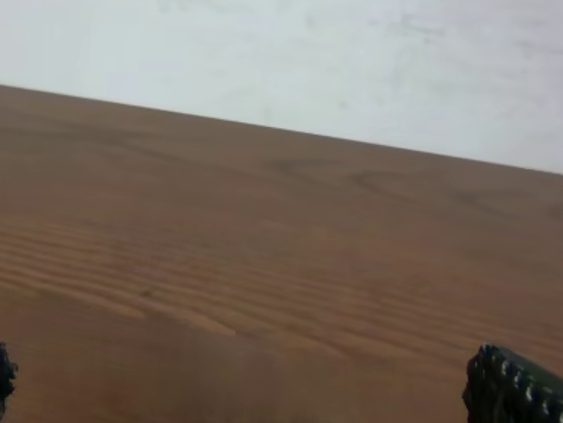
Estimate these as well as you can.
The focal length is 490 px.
Question: What's the distance from my viewpoint to the white wall at (356, 33)?
Answer: Around 551 mm.

Question: I want the depth gap: how far behind point (56, 269) is point (3, 37)?
Answer: 234 mm, approximately.

Question: What's the as-the-crow-flies distance from the white wall at (356, 33) to point (215, 292)?
Answer: 350 mm or so.

Question: Determine whether point (456, 18) is positioned at a distance of less than 900 mm from the camera.
Answer: yes

Question: Camera-to-point (215, 292) range?
Answer: 352 mm from the camera.

